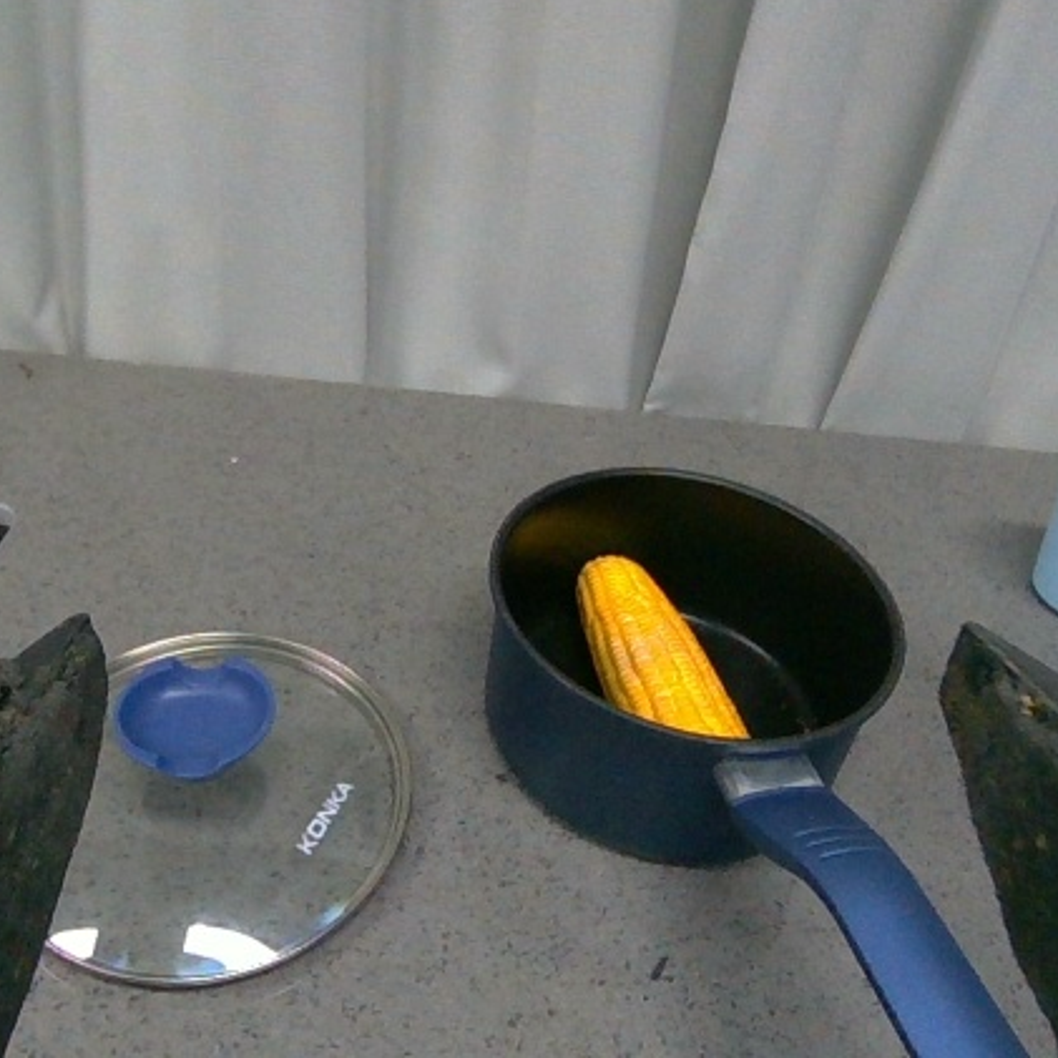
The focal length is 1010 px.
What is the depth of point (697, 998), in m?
0.357
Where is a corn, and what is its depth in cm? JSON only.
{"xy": [652, 662], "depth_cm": 41.7}
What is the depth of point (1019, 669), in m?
0.088
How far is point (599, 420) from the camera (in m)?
0.698
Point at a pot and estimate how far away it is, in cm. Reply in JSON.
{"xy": [795, 619], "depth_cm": 47.7}
